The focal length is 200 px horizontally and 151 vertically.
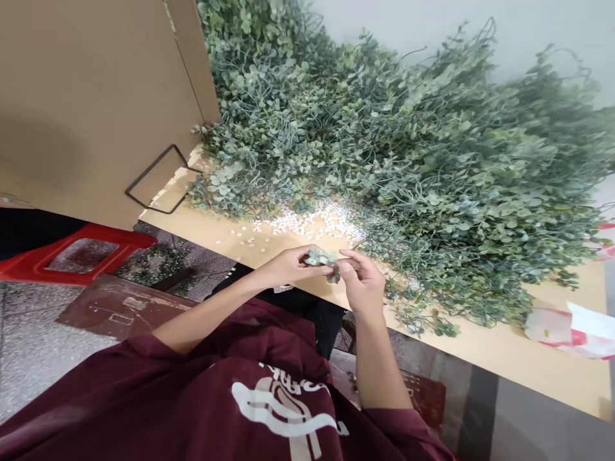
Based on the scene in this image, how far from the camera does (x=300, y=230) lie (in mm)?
448

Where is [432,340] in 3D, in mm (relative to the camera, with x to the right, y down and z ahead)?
(259, 303, 449)

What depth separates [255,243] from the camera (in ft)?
1.35

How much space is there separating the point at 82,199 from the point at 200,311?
28.2cm

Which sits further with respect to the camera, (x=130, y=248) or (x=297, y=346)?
(x=130, y=248)

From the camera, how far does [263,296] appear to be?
1.761 feet

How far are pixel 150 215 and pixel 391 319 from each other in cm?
57.3

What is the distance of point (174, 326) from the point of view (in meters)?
0.29

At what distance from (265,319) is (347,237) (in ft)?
1.04

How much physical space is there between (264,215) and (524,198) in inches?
16.82

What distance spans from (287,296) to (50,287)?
4.361 ft

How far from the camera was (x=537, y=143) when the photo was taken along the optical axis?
0.30 metres

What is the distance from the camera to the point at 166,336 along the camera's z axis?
287 mm

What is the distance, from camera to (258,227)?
16.72 inches

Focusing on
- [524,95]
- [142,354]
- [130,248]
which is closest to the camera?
[142,354]

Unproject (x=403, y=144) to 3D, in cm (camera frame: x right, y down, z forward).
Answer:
(19.0, -22.9, 42.7)

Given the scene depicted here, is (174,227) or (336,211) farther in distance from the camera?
(336,211)

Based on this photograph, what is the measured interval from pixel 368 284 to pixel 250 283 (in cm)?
18.4

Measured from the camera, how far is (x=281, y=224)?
0.44 meters

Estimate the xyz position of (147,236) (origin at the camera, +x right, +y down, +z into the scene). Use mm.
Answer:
(-860, 41, 1012)

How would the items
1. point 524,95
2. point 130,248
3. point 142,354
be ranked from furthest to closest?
point 130,248 > point 524,95 > point 142,354

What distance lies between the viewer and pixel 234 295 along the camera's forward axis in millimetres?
308
